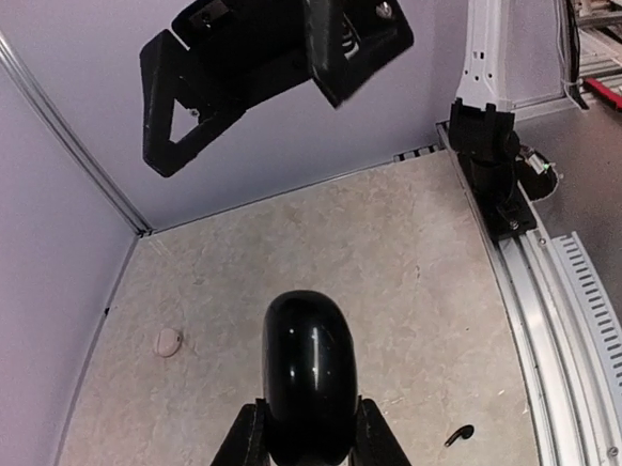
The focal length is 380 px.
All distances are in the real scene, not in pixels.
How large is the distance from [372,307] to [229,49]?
37.7 cm

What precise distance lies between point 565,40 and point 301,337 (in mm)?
736

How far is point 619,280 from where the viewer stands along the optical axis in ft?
1.139

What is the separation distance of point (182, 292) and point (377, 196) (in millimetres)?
380

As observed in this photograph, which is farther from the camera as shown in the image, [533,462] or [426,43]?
[426,43]

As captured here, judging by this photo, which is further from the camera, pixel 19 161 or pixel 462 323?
pixel 19 161

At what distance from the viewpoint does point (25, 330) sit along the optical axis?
0.527 metres

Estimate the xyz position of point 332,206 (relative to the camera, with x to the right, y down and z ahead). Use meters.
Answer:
(0.037, -0.045, 0.645)

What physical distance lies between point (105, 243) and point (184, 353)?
400mm

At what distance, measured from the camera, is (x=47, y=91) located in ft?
2.081

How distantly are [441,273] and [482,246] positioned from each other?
6.9 centimetres

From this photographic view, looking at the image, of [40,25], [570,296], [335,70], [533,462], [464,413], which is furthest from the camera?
[40,25]

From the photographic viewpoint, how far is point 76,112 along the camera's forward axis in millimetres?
676

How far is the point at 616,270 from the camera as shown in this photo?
35.6cm

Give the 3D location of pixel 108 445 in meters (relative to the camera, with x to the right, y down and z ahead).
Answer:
(-0.312, 0.331, 0.463)

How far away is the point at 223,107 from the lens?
186 millimetres

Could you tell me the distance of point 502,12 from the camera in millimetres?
338

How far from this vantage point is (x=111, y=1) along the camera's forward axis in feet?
1.690

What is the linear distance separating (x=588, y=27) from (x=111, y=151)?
1.299m

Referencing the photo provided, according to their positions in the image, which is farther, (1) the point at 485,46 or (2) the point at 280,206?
(2) the point at 280,206

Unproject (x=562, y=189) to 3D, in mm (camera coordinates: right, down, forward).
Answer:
(371, -63, 469)

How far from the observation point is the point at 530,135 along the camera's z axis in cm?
56.9

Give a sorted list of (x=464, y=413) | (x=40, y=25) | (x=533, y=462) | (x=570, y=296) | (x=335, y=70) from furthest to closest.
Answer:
1. (x=40, y=25)
2. (x=570, y=296)
3. (x=464, y=413)
4. (x=533, y=462)
5. (x=335, y=70)
